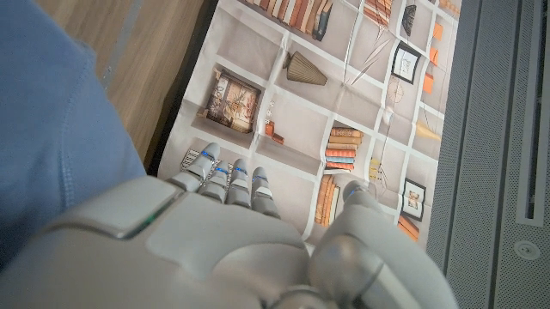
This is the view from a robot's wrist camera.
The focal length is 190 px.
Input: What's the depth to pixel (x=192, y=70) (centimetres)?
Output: roughly 48.1 centimetres
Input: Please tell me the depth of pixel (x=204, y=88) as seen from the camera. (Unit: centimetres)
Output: roughly 45.2 centimetres
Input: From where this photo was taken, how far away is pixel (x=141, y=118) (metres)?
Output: roughly 0.358 metres
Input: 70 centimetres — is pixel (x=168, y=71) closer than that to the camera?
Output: yes
